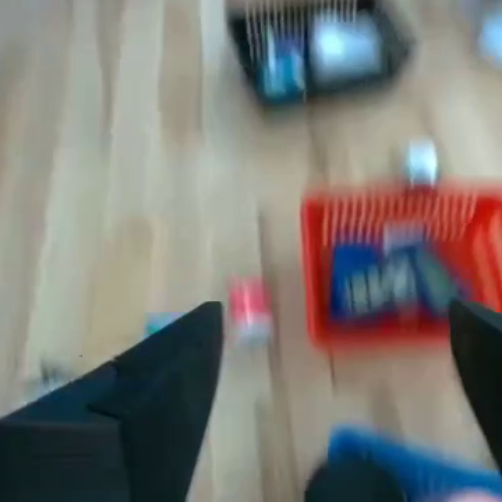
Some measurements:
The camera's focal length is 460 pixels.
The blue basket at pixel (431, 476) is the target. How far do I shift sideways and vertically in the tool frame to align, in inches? Right by 2.7 in, down by 7.0 in
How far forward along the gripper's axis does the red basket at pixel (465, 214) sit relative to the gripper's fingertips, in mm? 240 mm
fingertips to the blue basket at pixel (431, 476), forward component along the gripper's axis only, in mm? 118 mm
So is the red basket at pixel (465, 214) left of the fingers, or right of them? Right
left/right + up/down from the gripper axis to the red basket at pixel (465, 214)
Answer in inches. Right by 4.5 in, down by 1.7 in
